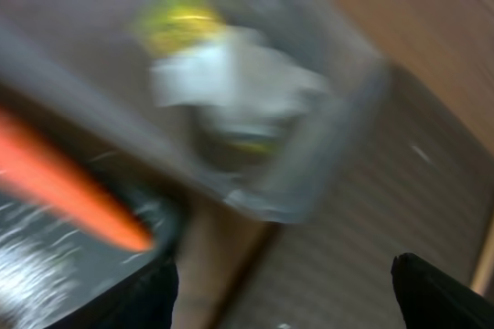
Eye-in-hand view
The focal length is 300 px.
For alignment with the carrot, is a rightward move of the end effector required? Nope.
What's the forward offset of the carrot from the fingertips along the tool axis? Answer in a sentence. The remaining forward travel before the fingers are even with the carrot is 10.3 centimetres.
